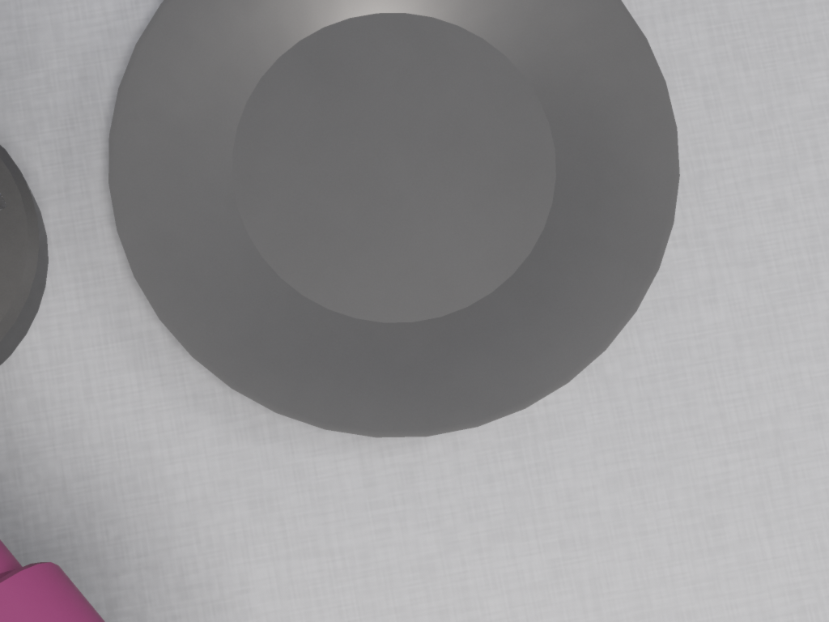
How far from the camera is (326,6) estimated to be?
2.914 ft

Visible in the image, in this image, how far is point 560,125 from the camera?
88.0 cm

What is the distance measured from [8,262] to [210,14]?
14.4cm

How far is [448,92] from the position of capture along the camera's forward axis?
0.88m

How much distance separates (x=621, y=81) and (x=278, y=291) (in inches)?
6.95

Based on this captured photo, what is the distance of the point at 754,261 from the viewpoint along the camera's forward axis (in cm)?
87.5

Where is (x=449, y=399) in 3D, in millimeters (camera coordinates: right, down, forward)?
(15, 37, 841)

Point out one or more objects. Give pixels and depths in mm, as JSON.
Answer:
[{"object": "plate", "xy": [393, 198], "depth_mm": 872}]

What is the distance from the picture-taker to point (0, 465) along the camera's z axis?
0.84 metres

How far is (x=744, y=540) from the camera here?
0.85 meters

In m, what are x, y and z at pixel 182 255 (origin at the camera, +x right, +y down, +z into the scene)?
(-0.099, -0.024, 0.853)

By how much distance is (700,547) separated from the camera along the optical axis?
845 millimetres

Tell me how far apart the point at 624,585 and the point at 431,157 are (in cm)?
20.3

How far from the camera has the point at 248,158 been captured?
2.866 ft

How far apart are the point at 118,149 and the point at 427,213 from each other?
0.14m
